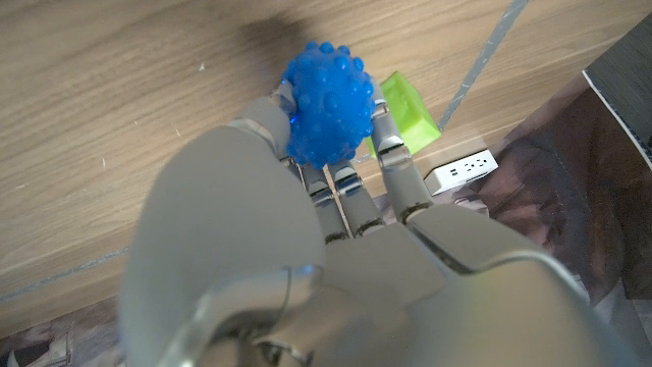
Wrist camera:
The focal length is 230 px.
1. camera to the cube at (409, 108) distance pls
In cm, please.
19.5 cm
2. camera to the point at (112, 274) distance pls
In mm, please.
455 mm
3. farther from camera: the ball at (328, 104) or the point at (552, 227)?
the point at (552, 227)
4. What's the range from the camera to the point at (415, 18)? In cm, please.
16.3 cm
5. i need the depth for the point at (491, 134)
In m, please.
0.448 m
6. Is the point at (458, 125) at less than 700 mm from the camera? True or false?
true
